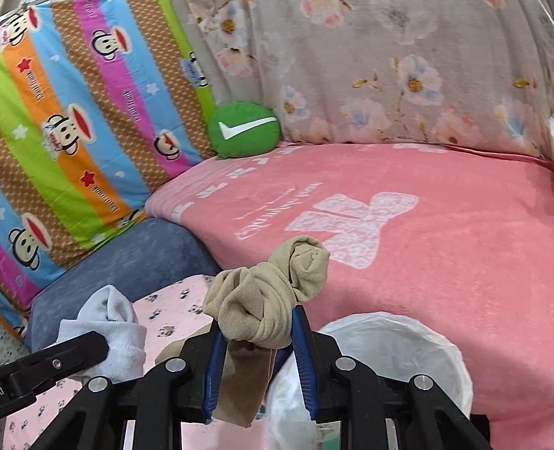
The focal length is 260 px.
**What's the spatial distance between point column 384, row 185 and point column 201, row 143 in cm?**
93.6

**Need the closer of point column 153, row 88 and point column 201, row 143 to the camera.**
point column 153, row 88

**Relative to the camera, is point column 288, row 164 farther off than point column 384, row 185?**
Yes

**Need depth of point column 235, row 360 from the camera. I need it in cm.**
11.2

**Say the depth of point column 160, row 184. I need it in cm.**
110.6

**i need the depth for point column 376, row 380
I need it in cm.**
6.8

